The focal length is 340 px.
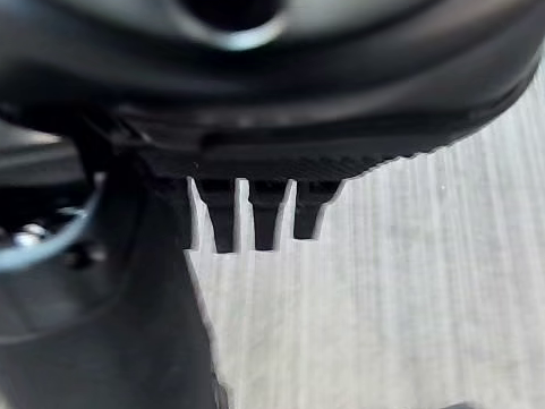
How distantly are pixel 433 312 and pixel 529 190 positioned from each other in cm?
27.4

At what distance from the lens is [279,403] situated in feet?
1.666

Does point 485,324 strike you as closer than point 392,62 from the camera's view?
No

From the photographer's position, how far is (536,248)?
0.561 meters

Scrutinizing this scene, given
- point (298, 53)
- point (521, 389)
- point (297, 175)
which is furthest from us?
point (521, 389)

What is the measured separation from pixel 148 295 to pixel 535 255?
67.1cm

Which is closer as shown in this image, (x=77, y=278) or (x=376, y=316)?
(x=77, y=278)

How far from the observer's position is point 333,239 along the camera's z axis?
58.8 cm

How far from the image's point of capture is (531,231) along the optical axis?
571 millimetres

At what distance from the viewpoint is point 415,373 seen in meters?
0.506

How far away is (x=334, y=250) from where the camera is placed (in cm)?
58.2

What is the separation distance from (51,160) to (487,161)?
0.708 meters

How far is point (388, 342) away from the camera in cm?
52.7

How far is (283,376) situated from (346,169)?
0.535 meters

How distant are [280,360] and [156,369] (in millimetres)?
519

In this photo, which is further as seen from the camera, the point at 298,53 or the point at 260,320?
the point at 260,320

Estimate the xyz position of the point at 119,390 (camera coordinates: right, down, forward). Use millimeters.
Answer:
(-27, 33, 58)

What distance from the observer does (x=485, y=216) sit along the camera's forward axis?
584mm

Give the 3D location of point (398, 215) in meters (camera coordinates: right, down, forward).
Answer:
(0.216, 0.021, 0.595)

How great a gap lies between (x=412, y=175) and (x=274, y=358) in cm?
39.5

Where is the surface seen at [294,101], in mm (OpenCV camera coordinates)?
(3, -14, 47)

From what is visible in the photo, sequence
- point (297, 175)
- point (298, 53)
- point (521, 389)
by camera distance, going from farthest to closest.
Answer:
point (521, 389) → point (297, 175) → point (298, 53)

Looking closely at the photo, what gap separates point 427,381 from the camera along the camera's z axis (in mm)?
500
